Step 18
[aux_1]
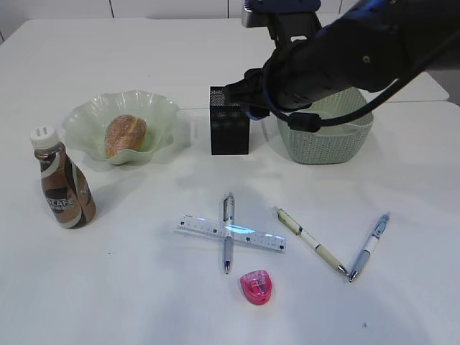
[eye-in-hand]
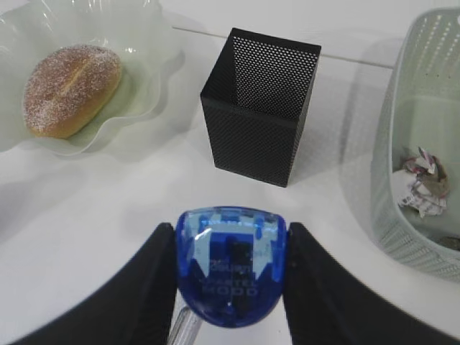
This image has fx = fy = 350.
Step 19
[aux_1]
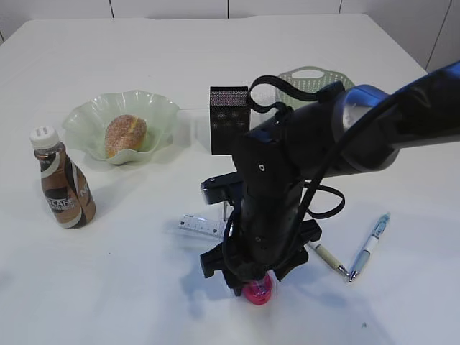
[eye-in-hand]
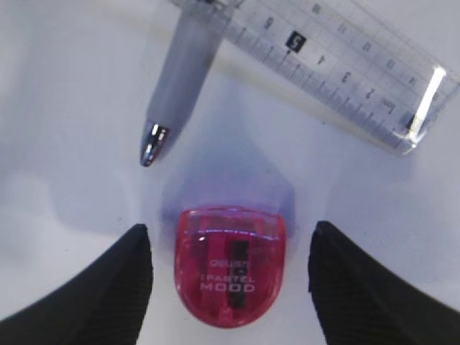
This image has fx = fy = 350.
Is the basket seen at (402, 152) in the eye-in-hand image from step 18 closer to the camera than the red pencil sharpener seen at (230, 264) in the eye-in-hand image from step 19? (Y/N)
N
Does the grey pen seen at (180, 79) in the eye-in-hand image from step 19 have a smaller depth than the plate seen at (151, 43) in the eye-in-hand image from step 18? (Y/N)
Y
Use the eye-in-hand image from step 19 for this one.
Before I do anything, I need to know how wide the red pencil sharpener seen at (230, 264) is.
36 millimeters
